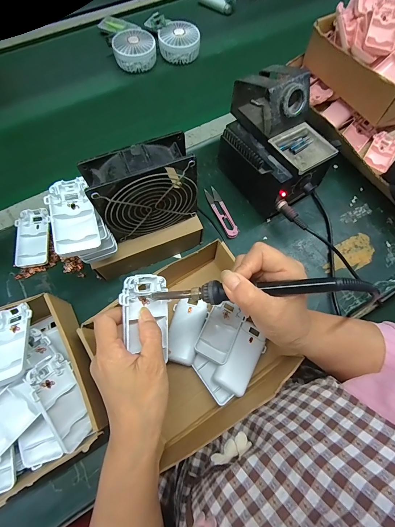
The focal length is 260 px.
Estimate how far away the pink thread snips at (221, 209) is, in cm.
44.5
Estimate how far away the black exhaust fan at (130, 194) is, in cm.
32.3
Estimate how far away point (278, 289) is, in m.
0.24
